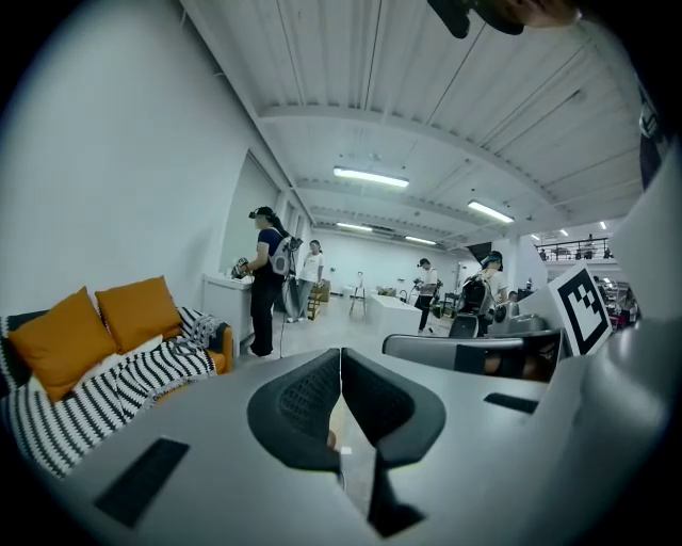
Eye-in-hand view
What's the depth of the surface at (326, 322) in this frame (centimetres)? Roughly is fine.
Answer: Approximately 336 cm.
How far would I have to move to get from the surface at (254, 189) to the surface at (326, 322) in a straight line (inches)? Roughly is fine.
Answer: Approximately 116 in.
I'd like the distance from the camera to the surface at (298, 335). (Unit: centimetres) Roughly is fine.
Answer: Approximately 246 cm.
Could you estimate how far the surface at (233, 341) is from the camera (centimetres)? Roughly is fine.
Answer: Approximately 148 cm.
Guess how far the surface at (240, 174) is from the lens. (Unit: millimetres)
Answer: Approximately 1959 mm.
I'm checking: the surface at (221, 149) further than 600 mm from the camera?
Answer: Yes.
